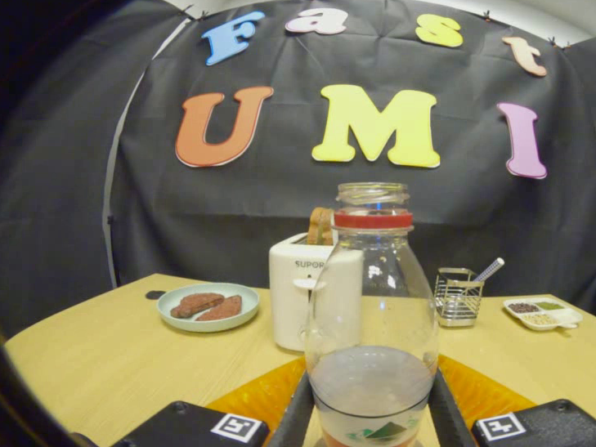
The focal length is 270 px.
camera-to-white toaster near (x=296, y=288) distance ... 31.3 centimetres.
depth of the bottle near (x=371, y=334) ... 8.7 centimetres.
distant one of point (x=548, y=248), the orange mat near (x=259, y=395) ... Point (x=548, y=248).
